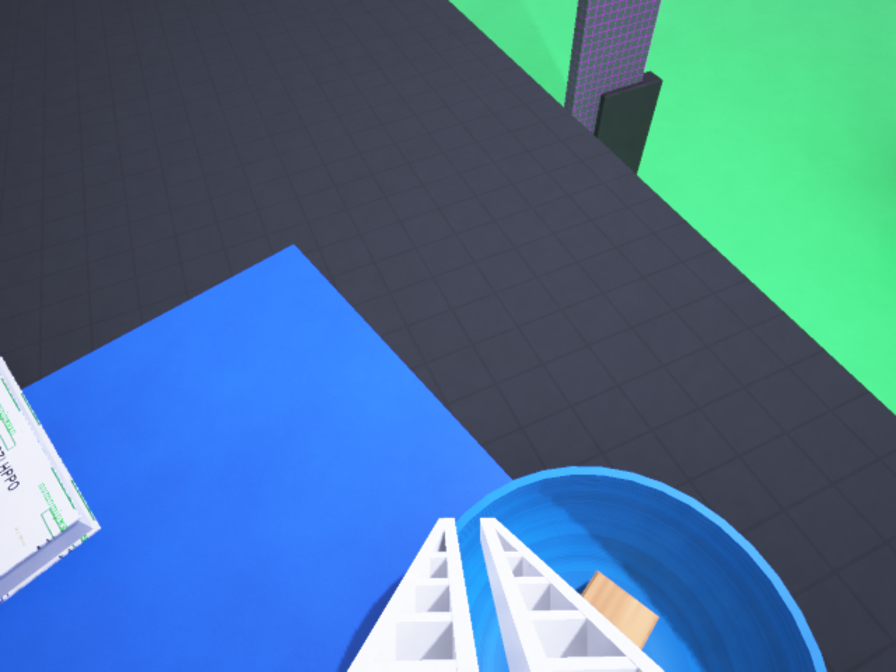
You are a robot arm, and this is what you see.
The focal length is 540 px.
Q1. Report the distance the bowl at (651, 562) lies ahead of the fingertips along the gripper's heading. Report lengths in cm.
A1. 4.9

Q2. Report the distance the point at (231, 277) lies ahead of the fingertips along the gripper's heading. Report lengths in cm.
A2. 16.4

Q3. Report the distance the point at (4, 272) lies ahead of the fingertips along the gripper's heading. Report lengths in cm.
A3. 18.1

Q4. Report the distance the point at (496, 496) lies ahead of the fingertips along the gripper's heading. Report lengths in cm.
A4. 4.3

Q5. left or right of the gripper, the bowl at (651, 562)?
A5. right

Q6. Is the point at (4, 272) positioned to the left or right of the gripper in this frame?
A6. left

